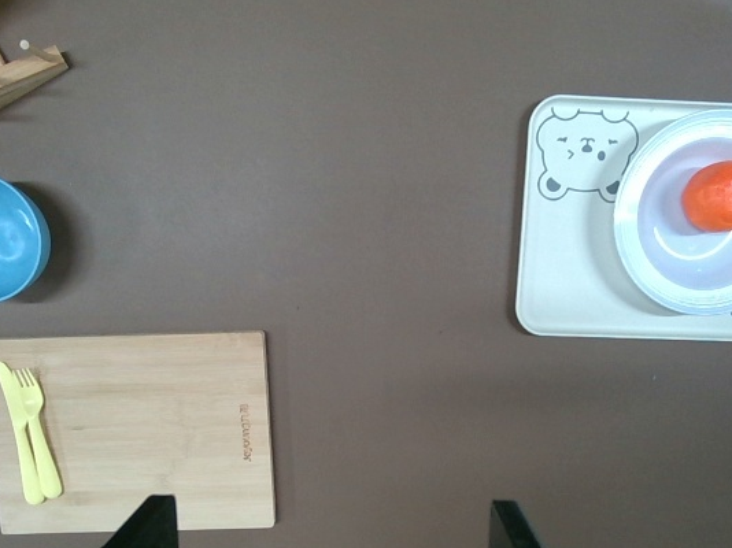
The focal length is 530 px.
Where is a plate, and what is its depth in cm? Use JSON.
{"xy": [638, 256], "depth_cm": 60.9}
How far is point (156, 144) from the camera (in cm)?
58.4
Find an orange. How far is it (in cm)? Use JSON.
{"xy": [723, 195], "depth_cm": 54.5}
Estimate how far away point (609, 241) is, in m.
0.608
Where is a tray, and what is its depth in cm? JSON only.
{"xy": [568, 289], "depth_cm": 61.3}
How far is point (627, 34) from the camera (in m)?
0.576
